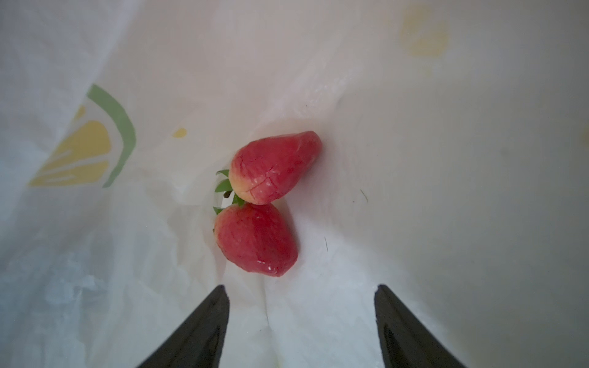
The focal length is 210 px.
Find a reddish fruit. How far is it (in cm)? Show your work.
Position in the image: (271, 164)
Edge pixels: (231, 185), (321, 144)
Size in the image = sqrt((321 - 231)**2 + (185 - 144)**2) = 99 px
True size ~ 6.9 cm
Depth = focal length * true size / size in the image = 210 * 6.9 / 99 = 14.6 cm
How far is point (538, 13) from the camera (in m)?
0.09
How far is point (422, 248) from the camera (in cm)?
10.8
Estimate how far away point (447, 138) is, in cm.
10.5
